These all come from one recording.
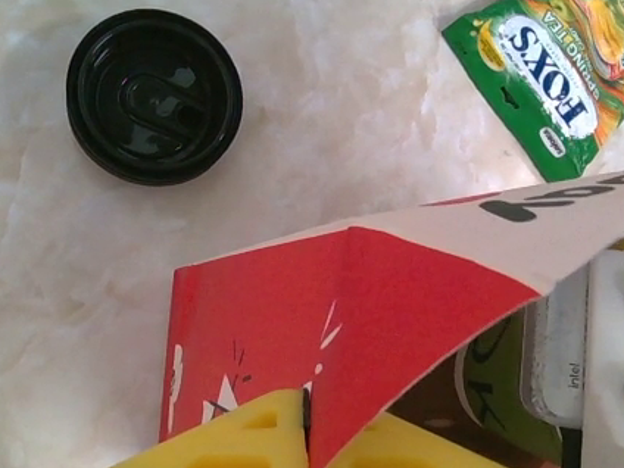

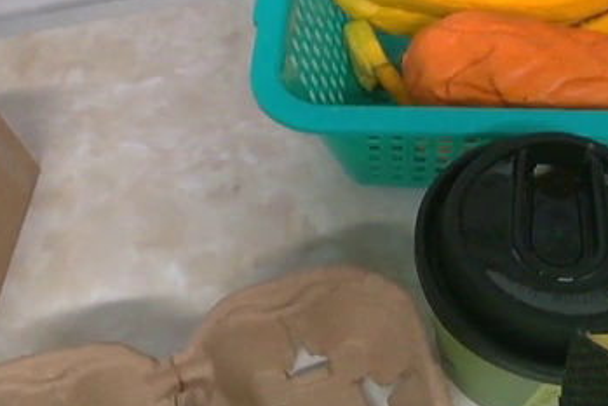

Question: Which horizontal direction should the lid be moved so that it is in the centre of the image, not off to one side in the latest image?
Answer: left

